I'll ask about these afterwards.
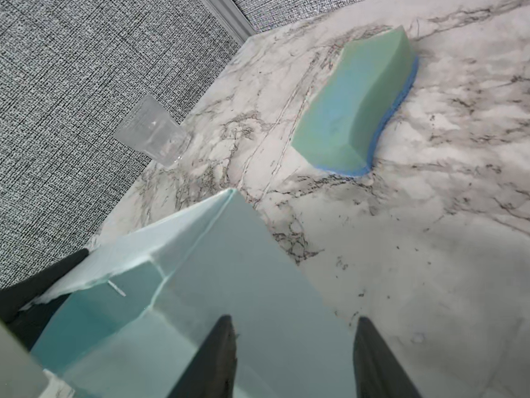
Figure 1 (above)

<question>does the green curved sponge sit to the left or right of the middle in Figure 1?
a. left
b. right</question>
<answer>b</answer>
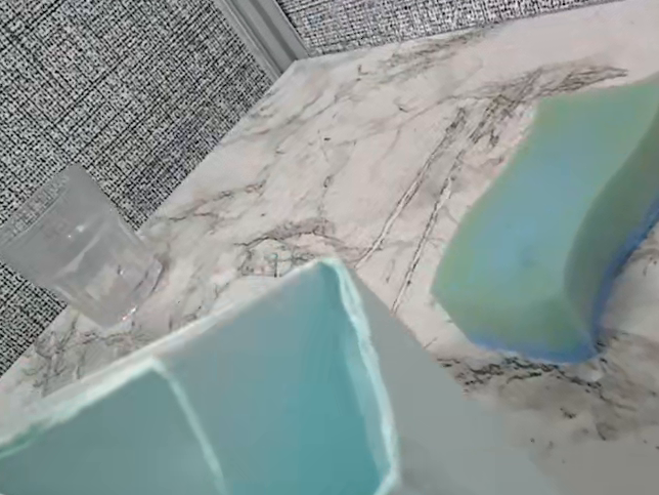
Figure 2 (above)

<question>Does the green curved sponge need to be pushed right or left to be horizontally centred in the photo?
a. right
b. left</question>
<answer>b</answer>
